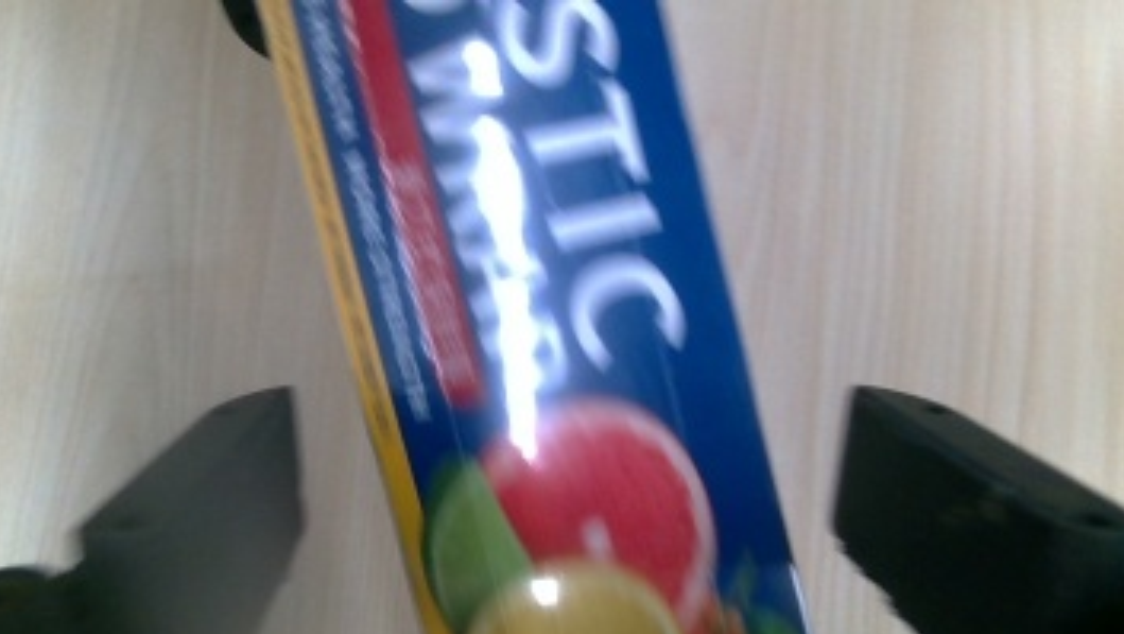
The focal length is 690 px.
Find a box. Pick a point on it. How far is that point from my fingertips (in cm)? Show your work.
Where the fingertips would meet: pixel (559, 422), depth ≈ 11.2 cm
Box: pixel (526, 278), depth ≈ 8.2 cm
Forward = object depth - fingertip depth = 8.2 - 11.2 = -3.0 cm
Right of the fingertips ≈ -0.6 cm
Down from the fingertips ≈ -1.9 cm
Total distance = √(forward² + right² + down²) = √((-3.0)² + (-0.6)² + (-1.9)²) = 3.6 cm
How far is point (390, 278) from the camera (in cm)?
8.1
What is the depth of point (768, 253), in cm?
23.0
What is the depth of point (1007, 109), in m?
0.243
